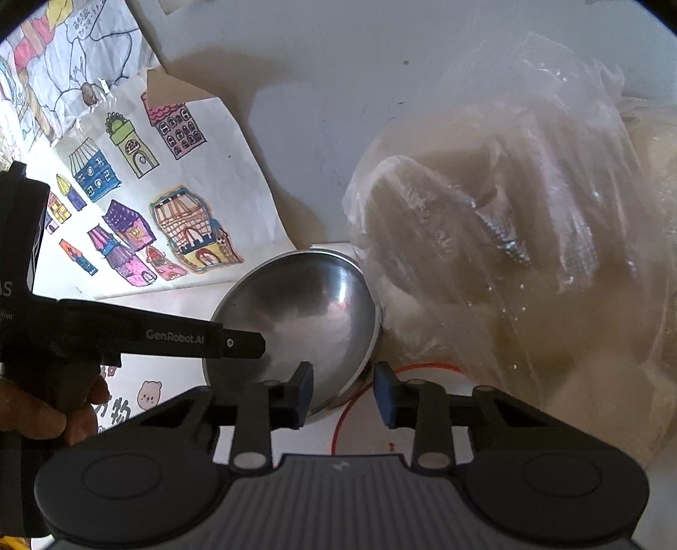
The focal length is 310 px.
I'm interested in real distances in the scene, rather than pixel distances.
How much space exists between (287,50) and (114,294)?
1.437 ft

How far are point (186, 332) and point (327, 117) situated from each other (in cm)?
14.7

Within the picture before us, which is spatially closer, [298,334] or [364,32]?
[364,32]

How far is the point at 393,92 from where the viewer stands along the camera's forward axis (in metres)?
0.15

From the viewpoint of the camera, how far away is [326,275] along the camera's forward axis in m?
0.20

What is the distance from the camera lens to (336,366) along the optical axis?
17.6 centimetres

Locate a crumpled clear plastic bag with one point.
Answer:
(529, 237)

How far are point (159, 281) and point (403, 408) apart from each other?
359mm

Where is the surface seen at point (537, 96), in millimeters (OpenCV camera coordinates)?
(69, -70, 77)

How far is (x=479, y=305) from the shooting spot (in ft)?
0.41

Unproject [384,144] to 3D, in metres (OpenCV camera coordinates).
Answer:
(0.016, -0.060, 0.111)

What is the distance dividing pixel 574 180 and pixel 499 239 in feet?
0.11

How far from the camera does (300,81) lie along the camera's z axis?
0.15 m

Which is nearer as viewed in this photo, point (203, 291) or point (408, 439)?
point (408, 439)

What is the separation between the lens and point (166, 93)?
0.449ft

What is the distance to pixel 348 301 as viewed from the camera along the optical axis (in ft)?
0.62

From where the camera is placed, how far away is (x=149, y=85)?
0.427 ft

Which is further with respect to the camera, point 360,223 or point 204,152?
point 204,152
